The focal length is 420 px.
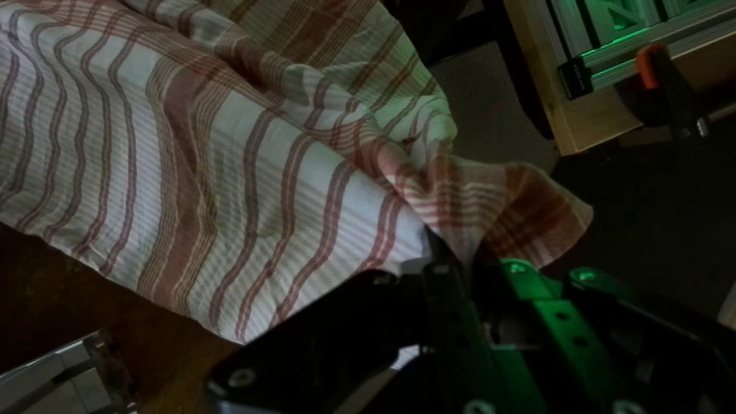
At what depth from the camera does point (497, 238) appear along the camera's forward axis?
16.4 cm

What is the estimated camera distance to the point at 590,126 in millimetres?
446

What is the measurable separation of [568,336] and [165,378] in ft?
1.242

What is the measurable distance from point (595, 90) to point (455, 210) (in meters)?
0.336

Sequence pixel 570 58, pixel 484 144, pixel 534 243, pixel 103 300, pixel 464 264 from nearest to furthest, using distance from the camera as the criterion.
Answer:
pixel 464 264 < pixel 534 243 < pixel 103 300 < pixel 570 58 < pixel 484 144

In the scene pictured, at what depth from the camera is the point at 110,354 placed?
353 millimetres

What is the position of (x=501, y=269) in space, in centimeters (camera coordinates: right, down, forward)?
(4.0, 1.8, 12.7)

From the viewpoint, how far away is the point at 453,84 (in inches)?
44.66

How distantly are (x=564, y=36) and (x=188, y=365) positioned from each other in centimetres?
47.3

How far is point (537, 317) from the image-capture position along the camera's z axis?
0.097 meters

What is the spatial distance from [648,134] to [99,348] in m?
0.577

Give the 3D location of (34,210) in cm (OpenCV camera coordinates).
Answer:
(-26.9, 0.2, 33.9)

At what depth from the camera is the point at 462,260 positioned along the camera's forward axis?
0.471ft

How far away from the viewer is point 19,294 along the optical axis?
1.170 feet

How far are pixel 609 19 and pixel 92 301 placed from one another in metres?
0.542

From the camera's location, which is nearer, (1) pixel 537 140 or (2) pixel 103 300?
(2) pixel 103 300

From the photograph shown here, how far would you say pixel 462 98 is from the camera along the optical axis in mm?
1141

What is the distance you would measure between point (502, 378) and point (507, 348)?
0.037 ft

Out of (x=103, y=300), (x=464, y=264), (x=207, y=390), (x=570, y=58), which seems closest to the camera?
(x=207, y=390)

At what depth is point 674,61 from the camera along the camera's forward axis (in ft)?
1.374

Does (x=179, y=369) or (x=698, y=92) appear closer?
(x=179, y=369)

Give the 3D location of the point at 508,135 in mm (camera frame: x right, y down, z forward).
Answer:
(379, -202, 1160)

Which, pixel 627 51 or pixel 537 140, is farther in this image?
pixel 537 140
